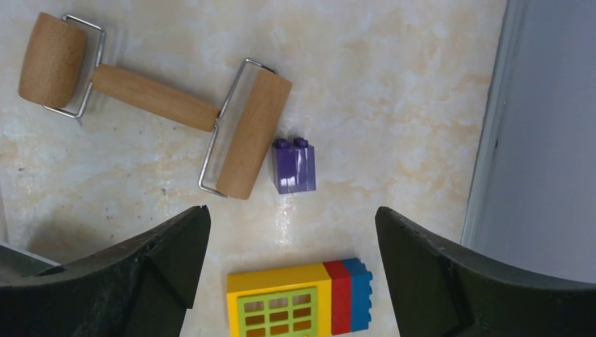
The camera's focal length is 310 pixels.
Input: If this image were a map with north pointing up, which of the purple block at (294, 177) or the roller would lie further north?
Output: the roller
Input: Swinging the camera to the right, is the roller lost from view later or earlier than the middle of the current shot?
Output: earlier
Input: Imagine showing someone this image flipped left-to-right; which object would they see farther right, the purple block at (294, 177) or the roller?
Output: the roller
